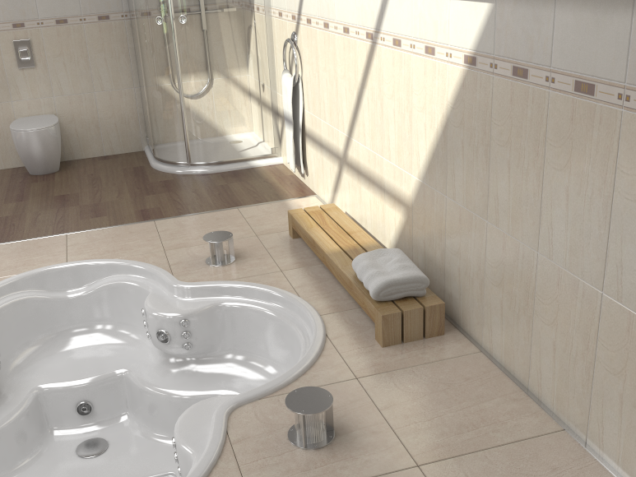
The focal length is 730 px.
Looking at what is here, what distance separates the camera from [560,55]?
6.70 ft

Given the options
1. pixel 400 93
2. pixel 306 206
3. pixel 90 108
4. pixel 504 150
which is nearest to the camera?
pixel 504 150

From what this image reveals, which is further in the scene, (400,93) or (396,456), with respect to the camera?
(400,93)

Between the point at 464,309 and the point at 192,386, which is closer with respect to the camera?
the point at 464,309

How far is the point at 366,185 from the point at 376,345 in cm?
108

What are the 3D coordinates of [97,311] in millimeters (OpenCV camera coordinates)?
(-1130, 373, 3686)

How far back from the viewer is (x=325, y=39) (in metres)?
3.90

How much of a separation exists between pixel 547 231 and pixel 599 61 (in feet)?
1.79

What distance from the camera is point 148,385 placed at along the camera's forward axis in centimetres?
333

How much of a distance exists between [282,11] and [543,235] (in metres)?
2.89

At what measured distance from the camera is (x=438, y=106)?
2779mm

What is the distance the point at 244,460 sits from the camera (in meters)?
2.20

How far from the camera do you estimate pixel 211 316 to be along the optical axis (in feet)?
10.8

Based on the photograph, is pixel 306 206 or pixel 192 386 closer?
pixel 192 386

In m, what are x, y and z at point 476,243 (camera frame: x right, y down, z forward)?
(0.57, 0.02, 2.67)

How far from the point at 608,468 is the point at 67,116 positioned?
4633 millimetres

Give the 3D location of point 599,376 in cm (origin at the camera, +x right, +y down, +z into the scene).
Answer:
(80, 39, 211)

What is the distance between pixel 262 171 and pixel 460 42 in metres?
2.66

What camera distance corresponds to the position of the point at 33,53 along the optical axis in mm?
5270

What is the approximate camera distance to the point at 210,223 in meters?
4.14

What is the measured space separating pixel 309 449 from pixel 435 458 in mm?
378

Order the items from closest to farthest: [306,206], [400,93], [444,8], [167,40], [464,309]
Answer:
[444,8], [464,309], [400,93], [306,206], [167,40]

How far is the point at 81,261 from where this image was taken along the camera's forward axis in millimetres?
3654
